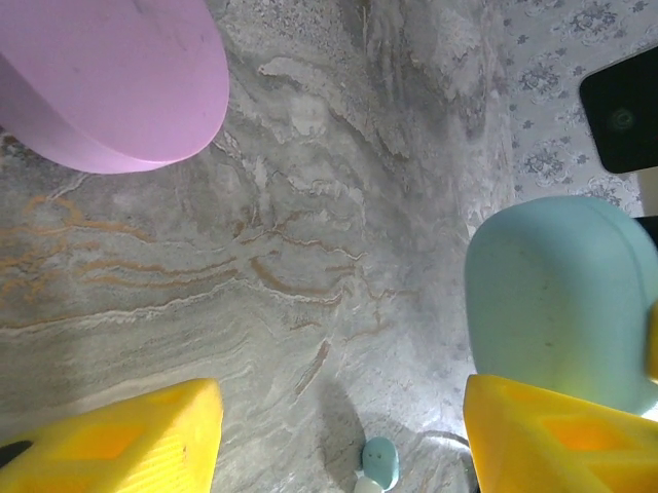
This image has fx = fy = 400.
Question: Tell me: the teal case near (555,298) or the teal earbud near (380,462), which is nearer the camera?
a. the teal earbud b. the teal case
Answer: b

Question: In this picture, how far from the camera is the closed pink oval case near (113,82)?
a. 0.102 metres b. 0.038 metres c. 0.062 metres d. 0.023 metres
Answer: c

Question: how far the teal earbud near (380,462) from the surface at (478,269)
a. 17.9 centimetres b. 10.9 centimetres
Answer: b

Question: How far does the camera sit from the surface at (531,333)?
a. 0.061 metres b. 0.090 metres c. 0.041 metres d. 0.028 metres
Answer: b

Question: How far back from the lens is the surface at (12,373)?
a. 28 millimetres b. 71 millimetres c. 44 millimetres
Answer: b

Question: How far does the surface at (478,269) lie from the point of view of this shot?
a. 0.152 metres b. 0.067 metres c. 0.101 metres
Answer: c

